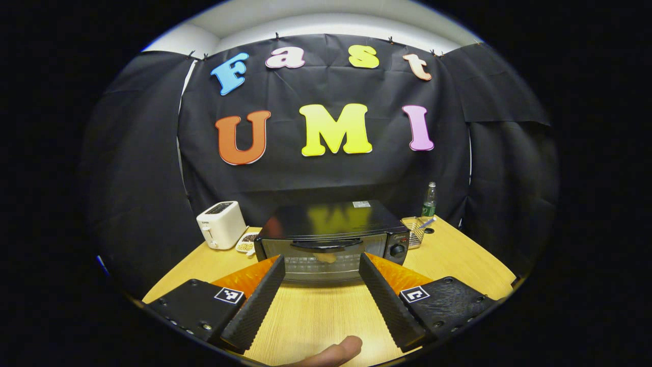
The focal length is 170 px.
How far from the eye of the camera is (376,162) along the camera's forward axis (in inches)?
29.93

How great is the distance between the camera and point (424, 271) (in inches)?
13.22

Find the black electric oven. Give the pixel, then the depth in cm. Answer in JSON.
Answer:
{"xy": [331, 237], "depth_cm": 30.1}

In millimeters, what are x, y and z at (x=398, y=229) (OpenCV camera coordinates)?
(153, 98, 299)

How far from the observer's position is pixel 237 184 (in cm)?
75.5

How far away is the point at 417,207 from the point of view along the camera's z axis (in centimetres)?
80.3

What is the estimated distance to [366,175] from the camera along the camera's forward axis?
767mm

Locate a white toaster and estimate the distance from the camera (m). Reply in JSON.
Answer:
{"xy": [221, 225], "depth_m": 0.491}

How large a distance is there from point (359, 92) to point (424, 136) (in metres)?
0.443

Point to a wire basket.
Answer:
(415, 230)

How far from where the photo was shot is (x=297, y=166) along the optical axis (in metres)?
0.755

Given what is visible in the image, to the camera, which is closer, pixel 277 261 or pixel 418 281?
pixel 418 281

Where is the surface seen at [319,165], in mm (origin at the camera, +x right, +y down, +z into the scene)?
(-19, -114, 757)

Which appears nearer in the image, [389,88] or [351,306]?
[351,306]

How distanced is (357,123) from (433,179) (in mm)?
544

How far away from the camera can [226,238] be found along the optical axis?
508 mm

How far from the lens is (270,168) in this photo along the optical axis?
751mm

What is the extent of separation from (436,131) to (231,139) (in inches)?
44.69

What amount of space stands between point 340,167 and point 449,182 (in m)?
0.677

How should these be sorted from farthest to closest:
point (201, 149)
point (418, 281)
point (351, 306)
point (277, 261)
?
point (201, 149), point (351, 306), point (277, 261), point (418, 281)

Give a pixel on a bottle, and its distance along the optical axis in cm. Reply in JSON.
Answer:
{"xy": [430, 200], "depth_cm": 55.7}
